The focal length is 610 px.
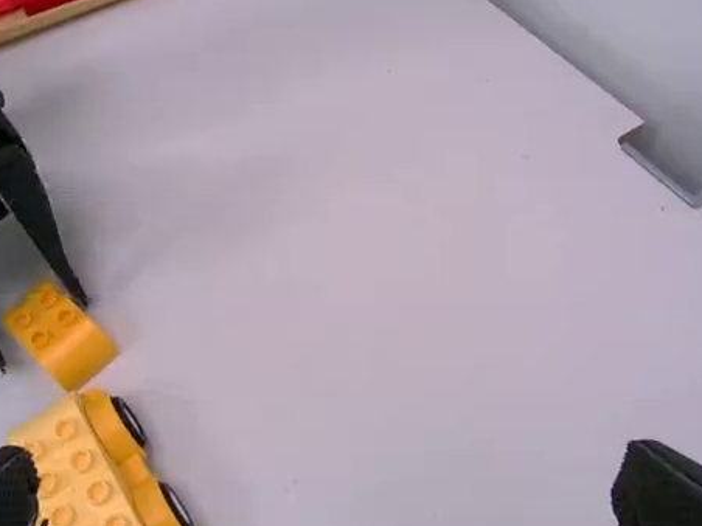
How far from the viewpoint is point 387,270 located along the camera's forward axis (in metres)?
0.343

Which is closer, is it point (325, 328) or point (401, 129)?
point (325, 328)

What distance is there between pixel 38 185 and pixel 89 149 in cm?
10.2

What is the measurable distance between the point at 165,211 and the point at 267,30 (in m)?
0.177

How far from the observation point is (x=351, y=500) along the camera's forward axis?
0.279 metres

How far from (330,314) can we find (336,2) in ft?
0.892

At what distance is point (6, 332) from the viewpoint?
32.2 cm

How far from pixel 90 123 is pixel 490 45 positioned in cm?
28.8

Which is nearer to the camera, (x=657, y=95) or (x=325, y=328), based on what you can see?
(x=325, y=328)

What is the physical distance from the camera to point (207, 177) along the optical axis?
0.379 m

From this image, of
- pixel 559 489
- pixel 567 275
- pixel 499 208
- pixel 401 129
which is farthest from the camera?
pixel 401 129

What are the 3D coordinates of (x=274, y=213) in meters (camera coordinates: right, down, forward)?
(-0.046, -0.030, 0.364)

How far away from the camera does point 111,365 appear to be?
1.026 feet

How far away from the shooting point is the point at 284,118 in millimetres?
406

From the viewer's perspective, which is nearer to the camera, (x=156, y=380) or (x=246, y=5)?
(x=156, y=380)

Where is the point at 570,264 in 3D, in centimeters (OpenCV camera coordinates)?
(12.3, 0.1, 34.6)

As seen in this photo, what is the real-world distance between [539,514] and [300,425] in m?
0.116

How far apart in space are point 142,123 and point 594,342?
0.310 metres

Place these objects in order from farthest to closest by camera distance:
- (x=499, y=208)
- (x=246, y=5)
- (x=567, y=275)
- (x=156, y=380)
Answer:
(x=246, y=5)
(x=499, y=208)
(x=567, y=275)
(x=156, y=380)

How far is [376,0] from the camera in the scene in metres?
0.473

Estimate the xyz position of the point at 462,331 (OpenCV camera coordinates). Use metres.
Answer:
(0.058, 0.036, 0.324)

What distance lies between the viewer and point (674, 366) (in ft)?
1.034

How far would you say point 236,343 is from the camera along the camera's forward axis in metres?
0.320
